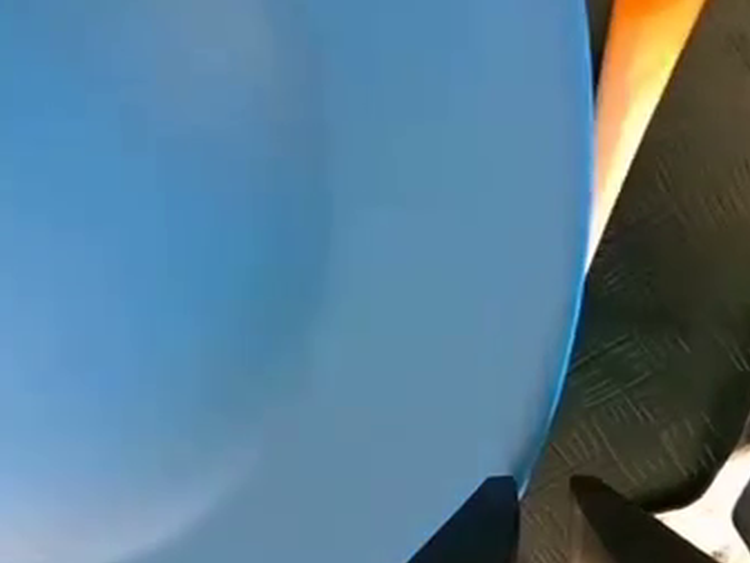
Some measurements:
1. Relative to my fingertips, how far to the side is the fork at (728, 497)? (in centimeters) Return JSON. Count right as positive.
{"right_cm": 3.3}
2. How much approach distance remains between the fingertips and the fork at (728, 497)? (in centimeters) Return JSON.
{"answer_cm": 1.6}
